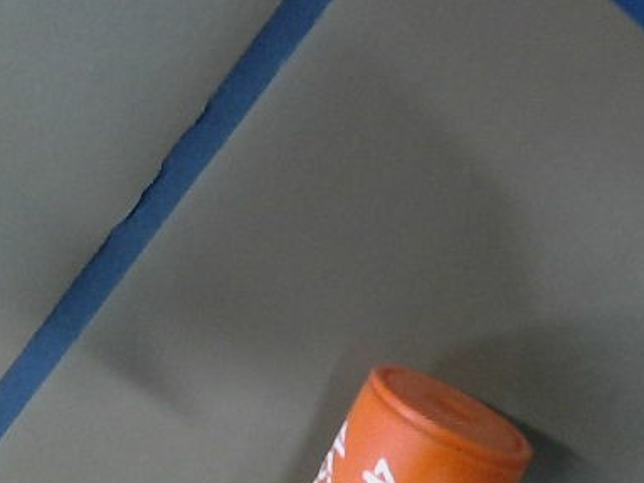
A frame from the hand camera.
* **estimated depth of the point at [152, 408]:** 9 inches
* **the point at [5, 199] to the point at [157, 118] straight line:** 2 inches
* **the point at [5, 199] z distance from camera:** 9 inches
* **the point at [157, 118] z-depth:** 8 inches
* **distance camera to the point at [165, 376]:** 9 inches
